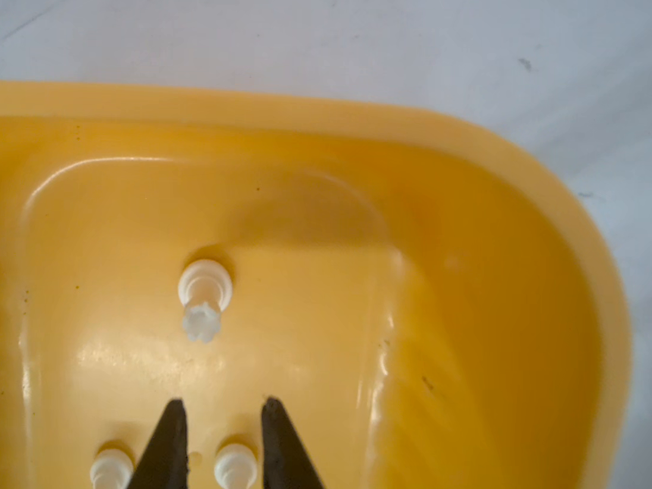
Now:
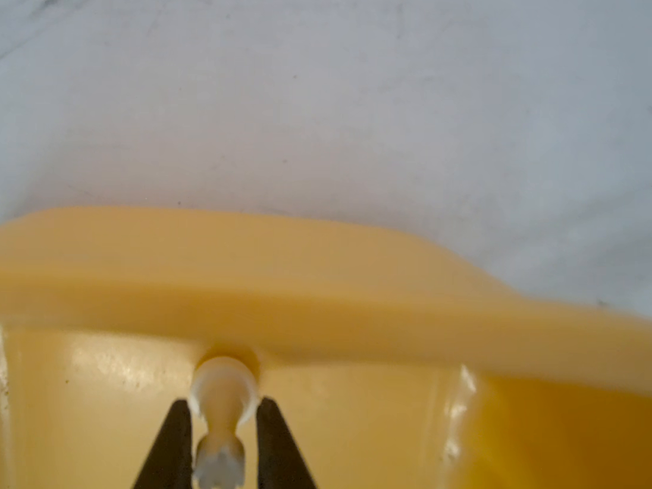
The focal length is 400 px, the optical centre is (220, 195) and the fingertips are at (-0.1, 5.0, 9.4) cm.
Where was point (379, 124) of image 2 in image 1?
[321, 71]
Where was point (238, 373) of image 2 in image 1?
[217, 271]
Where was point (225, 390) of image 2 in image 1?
[207, 281]
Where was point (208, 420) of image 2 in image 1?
[193, 295]
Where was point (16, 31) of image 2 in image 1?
out of view
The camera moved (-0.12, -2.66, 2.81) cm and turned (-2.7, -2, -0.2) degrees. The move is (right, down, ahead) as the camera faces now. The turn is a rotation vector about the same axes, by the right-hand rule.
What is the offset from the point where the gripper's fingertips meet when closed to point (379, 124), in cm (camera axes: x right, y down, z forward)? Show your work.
In image 1: (321, 71)
Lens distortion: small, but non-square pixels can throw off triangulation
Depth ≈ 9.5 cm
Right of the camera = (x − centre x) × depth / focal length = (379 − 220) × 9.5 / 400 = 3.8 cm
Down from the camera = (y − centre y) × depth / focal length = (124 − 195) × 9.5 / 400 = -1.7 cm
From the fingertips = (right, down, depth) − fingertips = (3.8, -1.7, 9.5) − (-0.1, 5.0, 9.4) = (3.9, -6.7, 0.1) cm
Between the fingers? no
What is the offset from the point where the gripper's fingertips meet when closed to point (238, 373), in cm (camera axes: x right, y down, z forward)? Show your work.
In image 1: (217, 271)
Lens distortion: small
Without the rotation = (217, 271) rotated by (2.7, 2, 0.2) degrees = (231, 252)
Shift in y = 252 − 373 = -121 px
Pixels from centre = 252 − 195 = 57 px
Depth = (focal length × move down − pixels from centre × move ahead) / shift = (400 × (-2.66) − 57 × 2.81) / (-121) = (-1064 − 160.17) / (-121) = -1224.17 / (-121) = 10.1 cm
Right of the camera ≈ 0.5 cm
Down from the camera ≈ 4.2 cm
From the fingertips = (right, down, depth) − fingertips = (0.5, 4.2, 10.1) − (-0.1, 5.0, 9.4) = (0.6, -0.8, 0.7) cm
Between the fingers? maybe
